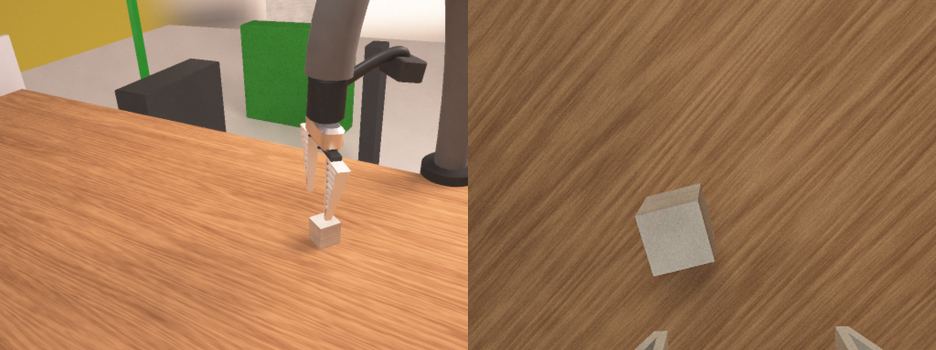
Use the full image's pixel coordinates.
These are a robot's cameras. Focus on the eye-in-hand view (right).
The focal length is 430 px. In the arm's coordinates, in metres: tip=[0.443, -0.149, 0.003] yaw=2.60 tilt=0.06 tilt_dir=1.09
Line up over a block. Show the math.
Block: pixel (676, 230)
Where the gripper would land: (740, 249)
Error right in the picture ~ -0.031 m
Error up in the picture ~ 0.024 m
Picture right, in the arm's axes = (cos(yaw), sin(yaw)) = (cos(2.60), sin(2.60)) = (-0.857, 0.516)
Picture up, in the arm's axes = (-sin(yaw), cos(yaw)) = (-0.516, -0.857)
Move = error right * picture right + error up * picture up = -0.031 * (-0.857, 0.516) + 0.024 * (-0.516, -0.857) = (0.014, -0.037) m
New position = tip + move = (0.443, -0.149) + (0.014, -0.037) = (0.457, -0.186) m
Distance to move = sqrt(0.014**2 + (-0.037)**2) = 0.040 m
Lined up to begin with (within 0.02 m)? 0.040 >= 0.02, so no
